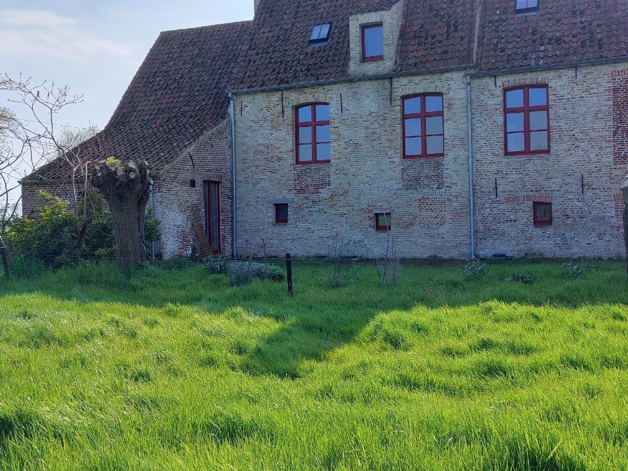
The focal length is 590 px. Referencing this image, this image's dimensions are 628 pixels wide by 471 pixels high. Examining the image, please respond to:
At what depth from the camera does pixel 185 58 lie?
20.9 meters

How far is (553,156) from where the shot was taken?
14.4 metres

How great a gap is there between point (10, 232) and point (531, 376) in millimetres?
13059

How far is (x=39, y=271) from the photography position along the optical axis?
40.7ft

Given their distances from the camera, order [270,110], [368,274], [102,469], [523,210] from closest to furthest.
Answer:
[102,469], [368,274], [523,210], [270,110]

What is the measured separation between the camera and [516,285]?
9.76m

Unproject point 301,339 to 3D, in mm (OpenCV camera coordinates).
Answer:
(-127, 1149, 6641)

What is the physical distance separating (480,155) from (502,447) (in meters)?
12.5

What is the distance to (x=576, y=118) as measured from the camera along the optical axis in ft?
46.3

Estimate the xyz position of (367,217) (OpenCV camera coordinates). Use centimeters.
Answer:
(151, -50, 1642)

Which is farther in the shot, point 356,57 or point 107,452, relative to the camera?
point 356,57

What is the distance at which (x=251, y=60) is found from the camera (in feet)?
59.8

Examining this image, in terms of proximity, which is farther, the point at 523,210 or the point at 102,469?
the point at 523,210

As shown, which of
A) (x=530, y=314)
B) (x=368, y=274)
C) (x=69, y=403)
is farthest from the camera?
(x=368, y=274)

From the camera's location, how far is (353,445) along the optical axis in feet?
11.7

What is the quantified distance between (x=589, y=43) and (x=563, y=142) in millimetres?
2534

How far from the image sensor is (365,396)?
4.64m

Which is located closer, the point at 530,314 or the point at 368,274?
the point at 530,314

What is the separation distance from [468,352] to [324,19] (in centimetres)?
1442

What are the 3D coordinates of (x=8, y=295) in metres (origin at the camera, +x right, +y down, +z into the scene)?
(-4.79, 0.93, 9.57)

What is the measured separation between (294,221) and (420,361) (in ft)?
39.4

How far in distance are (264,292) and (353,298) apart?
156cm

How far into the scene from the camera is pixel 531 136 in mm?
14670
